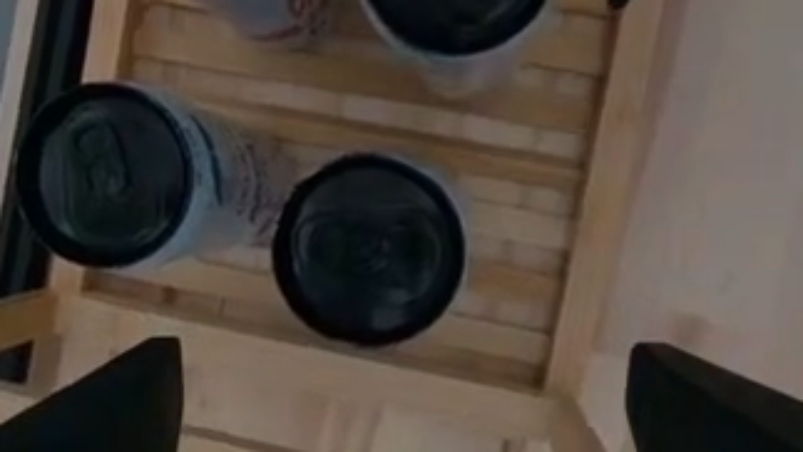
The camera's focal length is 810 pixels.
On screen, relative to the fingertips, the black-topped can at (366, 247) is higher.
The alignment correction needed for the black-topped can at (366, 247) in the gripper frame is 1 centimetre left and 2 centimetres down.
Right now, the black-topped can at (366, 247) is 12 centimetres from the gripper tips.
